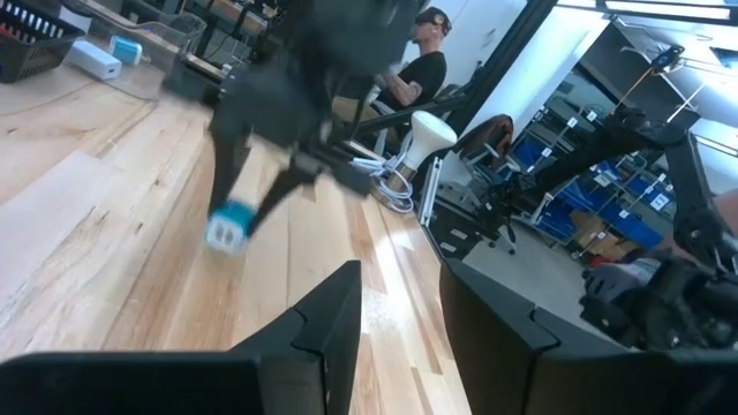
Seen from the camera, the point at <403, 205> lies at a depth of 71.4 centimetres.
Along the optical axis, the point at <544, 129> lies beyond the point at <400, 336> by 429.5 centimetres.
Looking at the point at <32, 287> and the point at <66, 130>, the camera sits closer to the point at <32, 287>.
The camera sees the point at <75, 299> at a depth of 23.9 centimetres.
The distance between the lens and the point at <420, 46> is 223.2 centimetres.
